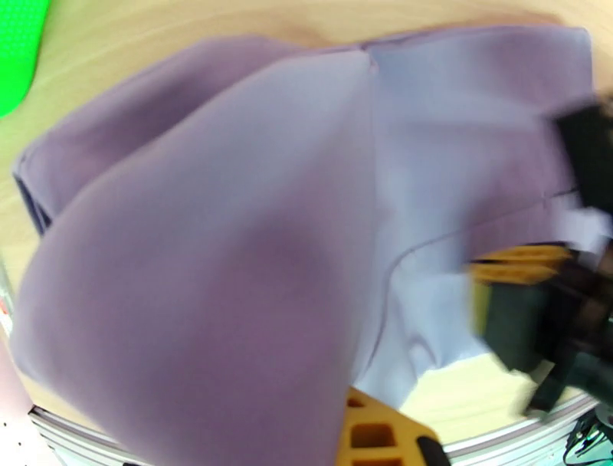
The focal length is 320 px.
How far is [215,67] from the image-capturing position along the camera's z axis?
0.538 feet

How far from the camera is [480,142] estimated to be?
0.581ft

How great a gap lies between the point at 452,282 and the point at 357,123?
119 mm

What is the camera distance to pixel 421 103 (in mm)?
173

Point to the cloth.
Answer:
(230, 254)

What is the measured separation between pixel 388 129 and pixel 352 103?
28mm

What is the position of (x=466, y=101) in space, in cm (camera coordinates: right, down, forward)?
(9.8, -8.7, 17.0)

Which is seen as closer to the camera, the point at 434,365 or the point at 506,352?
the point at 506,352

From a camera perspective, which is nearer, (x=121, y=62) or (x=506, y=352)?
(x=506, y=352)

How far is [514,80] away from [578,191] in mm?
121

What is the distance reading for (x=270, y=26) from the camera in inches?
6.44

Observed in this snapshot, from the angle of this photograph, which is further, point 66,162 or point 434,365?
point 434,365

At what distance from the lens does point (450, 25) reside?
0.520 ft

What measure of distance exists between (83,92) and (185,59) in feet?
0.31

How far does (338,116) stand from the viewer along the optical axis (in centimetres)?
16.5

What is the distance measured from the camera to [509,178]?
0.18 m

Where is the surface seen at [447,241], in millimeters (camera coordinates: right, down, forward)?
(87, 1, 193)

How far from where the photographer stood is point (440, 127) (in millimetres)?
176
